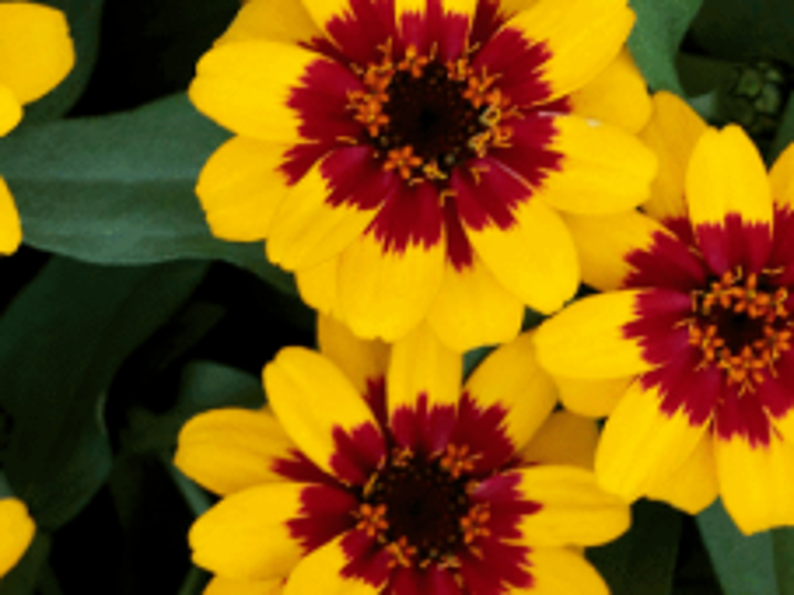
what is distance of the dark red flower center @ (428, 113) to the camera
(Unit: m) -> 0.298 m
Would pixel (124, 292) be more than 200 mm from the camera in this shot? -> yes
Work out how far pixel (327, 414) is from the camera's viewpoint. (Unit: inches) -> 12.1 in
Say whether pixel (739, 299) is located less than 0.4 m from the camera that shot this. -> yes
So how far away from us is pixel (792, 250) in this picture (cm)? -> 30.2 cm
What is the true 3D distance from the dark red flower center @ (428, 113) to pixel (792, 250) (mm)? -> 44 mm
